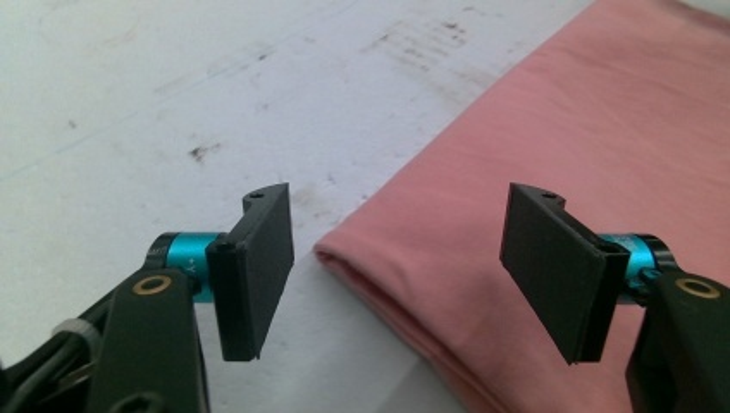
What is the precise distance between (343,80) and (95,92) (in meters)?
0.12

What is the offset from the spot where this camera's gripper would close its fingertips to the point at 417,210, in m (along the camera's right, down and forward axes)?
(0.010, -0.006, 0.027)

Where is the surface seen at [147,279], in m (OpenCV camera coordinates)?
(-0.039, 0.013, 0.067)

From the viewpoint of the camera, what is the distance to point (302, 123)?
177mm

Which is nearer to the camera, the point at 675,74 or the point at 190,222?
the point at 190,222

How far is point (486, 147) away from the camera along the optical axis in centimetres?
17.5

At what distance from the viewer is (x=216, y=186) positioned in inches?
5.92

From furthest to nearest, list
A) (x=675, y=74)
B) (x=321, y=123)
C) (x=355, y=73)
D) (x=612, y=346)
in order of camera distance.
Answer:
(x=675, y=74)
(x=355, y=73)
(x=321, y=123)
(x=612, y=346)

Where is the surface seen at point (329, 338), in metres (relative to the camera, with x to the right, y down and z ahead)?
(-0.011, 0.042, 0.120)

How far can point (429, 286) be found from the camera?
0.12 metres

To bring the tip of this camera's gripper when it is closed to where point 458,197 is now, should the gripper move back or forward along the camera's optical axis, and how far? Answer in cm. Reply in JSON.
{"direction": "forward", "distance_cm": 3.8}

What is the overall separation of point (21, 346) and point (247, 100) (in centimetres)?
12.6

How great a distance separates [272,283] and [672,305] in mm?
77

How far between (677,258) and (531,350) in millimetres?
92

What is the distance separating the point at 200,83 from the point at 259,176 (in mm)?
70

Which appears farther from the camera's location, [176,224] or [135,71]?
[135,71]

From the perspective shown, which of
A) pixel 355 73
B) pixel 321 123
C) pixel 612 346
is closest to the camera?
pixel 612 346

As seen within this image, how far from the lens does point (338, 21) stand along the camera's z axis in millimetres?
236

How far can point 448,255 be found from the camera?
0.13 metres

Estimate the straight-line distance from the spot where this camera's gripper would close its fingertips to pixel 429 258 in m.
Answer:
0.02

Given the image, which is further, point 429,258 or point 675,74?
point 675,74

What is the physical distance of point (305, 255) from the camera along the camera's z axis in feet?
0.45

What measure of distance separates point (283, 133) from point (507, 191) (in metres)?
0.10

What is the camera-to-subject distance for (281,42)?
0.22 meters

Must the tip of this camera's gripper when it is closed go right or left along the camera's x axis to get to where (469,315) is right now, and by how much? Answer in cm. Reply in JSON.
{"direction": "right", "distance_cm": 2.0}

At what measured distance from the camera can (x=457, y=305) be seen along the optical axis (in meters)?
0.11

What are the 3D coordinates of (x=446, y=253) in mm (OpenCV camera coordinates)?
(28, 16, 127)
